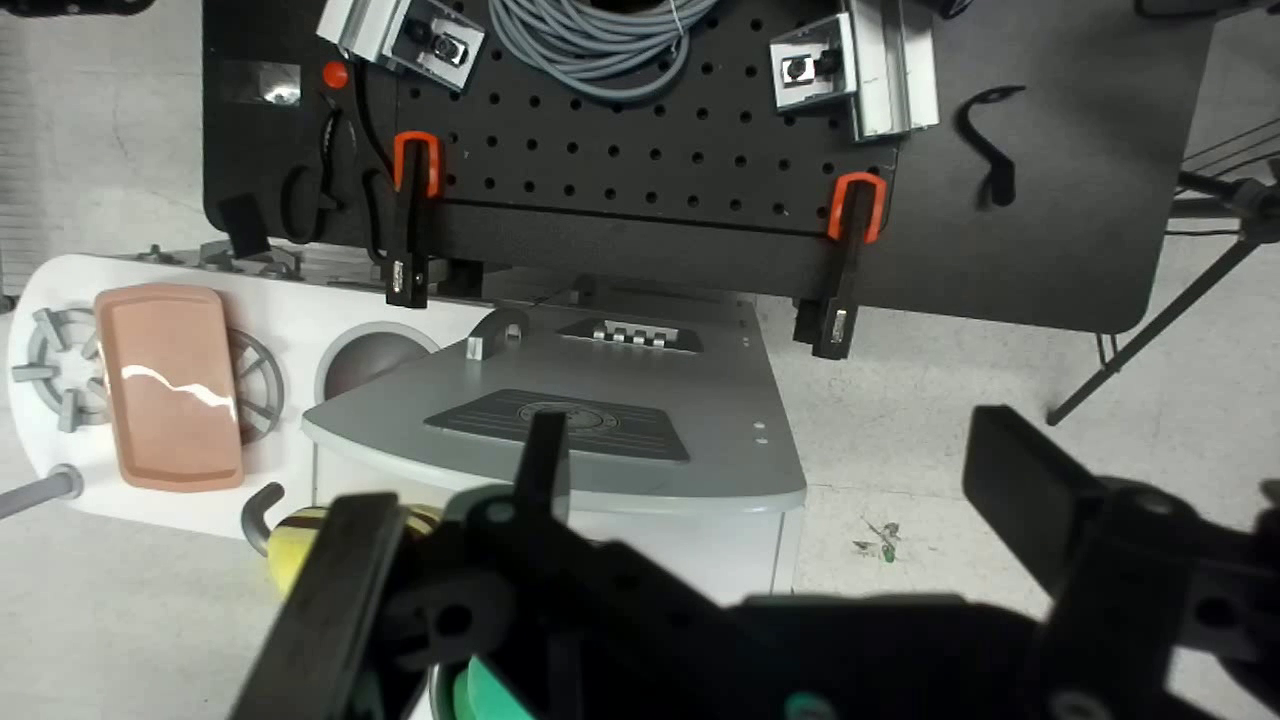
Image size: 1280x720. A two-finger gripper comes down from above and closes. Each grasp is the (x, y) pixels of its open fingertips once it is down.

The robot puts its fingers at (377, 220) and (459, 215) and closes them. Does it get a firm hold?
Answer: Yes

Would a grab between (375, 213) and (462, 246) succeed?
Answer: Yes

